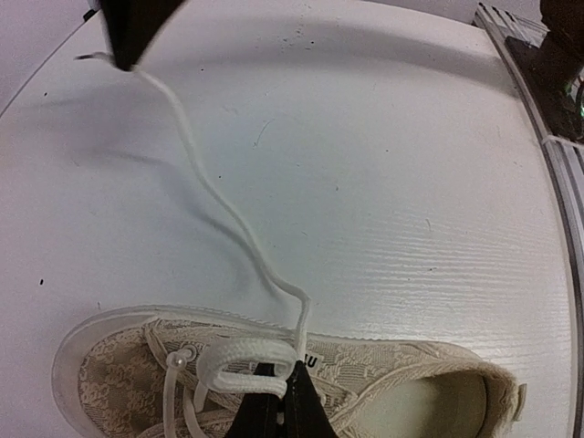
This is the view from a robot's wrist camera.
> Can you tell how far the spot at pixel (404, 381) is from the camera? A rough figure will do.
It's roughly 10 centimeters from the lens.
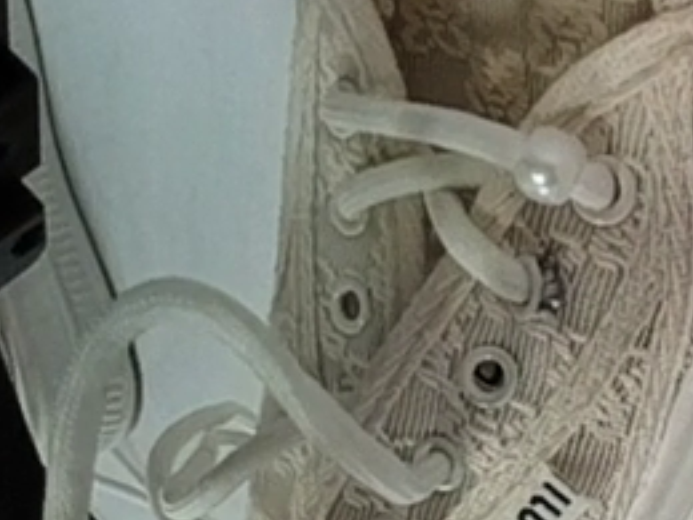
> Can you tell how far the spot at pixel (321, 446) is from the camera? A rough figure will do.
It's roughly 13 centimeters from the lens.
